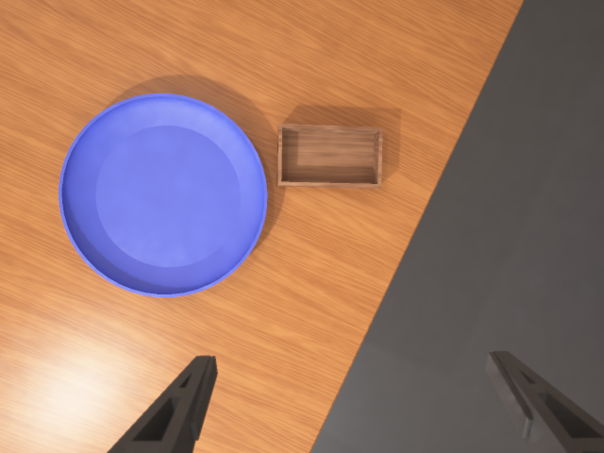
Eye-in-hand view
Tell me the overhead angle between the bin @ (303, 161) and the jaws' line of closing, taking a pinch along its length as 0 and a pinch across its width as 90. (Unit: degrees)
3

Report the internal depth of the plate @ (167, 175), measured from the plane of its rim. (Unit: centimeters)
1.6

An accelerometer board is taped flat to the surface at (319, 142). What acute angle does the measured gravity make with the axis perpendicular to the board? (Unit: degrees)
0

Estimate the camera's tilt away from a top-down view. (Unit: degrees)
6

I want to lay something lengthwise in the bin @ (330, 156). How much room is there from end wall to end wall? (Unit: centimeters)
8.9

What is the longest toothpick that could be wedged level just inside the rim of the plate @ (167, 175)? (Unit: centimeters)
17.6

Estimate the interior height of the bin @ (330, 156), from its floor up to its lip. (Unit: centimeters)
1.8

